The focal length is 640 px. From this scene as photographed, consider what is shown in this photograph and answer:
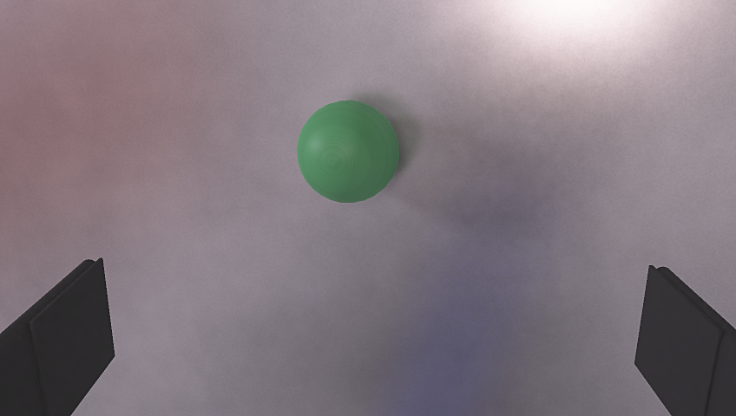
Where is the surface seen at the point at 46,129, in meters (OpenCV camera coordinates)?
(-0.153, -0.037, 0.307)

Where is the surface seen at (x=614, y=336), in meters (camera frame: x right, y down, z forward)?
(0.101, 0.053, 0.264)

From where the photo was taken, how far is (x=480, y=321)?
0.908 ft

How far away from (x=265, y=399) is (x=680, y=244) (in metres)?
0.200

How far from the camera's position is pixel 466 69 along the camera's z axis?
251 millimetres

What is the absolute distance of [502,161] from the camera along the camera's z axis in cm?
25.7

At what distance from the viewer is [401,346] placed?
0.949 feet

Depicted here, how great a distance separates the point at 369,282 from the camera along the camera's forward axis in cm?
28.5

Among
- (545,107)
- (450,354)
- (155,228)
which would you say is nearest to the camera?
(545,107)

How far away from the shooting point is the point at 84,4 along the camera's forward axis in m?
0.285

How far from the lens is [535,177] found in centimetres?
25.5

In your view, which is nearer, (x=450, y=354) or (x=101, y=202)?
(x=450, y=354)

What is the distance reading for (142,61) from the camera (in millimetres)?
285

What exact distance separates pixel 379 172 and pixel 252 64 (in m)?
0.080

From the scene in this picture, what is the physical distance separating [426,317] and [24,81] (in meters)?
0.217

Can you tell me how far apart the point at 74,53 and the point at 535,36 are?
0.666 feet

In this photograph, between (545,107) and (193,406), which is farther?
(193,406)

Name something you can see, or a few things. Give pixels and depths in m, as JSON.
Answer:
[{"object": "ball", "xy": [347, 152], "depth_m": 0.231}]
